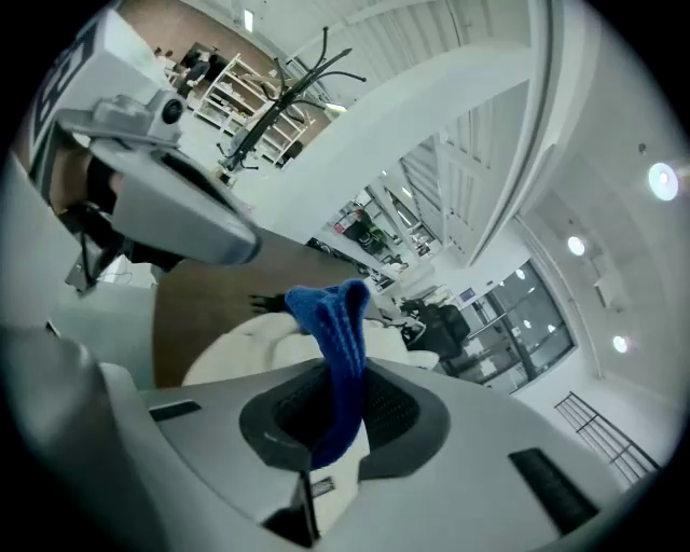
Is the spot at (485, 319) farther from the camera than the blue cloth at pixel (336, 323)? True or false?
True.

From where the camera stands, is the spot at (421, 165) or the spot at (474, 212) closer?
The spot at (421, 165).

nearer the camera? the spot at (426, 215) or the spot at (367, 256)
The spot at (367, 256).

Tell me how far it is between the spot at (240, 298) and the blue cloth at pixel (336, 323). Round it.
28 cm.

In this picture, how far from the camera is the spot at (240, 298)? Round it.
28 cm.

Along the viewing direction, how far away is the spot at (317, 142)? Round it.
56 cm.

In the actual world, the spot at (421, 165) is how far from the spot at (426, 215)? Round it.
100 cm.

